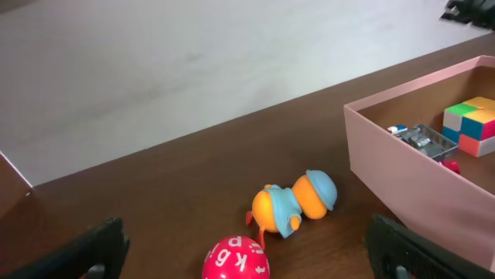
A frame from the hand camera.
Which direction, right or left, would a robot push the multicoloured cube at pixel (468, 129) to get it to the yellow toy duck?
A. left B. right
A. left
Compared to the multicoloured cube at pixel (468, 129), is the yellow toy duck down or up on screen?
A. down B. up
A. down
